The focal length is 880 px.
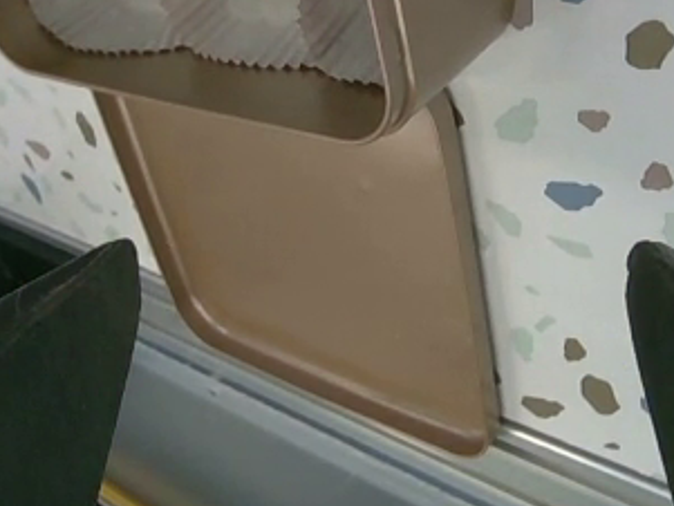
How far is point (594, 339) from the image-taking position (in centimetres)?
30.5

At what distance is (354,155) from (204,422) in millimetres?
290

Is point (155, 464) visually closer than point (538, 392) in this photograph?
No

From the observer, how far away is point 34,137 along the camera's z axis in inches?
19.04

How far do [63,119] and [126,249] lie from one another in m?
0.330

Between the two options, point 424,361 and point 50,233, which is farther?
point 50,233

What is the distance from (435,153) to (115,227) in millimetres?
250

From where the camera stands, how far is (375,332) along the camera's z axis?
1.258 feet

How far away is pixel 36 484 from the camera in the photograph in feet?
0.365

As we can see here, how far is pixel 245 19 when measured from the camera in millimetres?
296

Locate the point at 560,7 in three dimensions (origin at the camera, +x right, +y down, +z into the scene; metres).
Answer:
(0.061, -0.067, 0.232)

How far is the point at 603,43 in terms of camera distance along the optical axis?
231 mm

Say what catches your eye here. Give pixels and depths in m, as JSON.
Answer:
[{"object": "lid", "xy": [305, 254], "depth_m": 0.381}]

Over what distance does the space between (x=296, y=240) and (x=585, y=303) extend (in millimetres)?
132

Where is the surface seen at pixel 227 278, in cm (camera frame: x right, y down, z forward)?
(-5.3, 1.2, 43.7)

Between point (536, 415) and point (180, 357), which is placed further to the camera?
point (180, 357)

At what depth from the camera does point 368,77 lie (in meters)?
0.253

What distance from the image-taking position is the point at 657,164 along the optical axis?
24.5cm
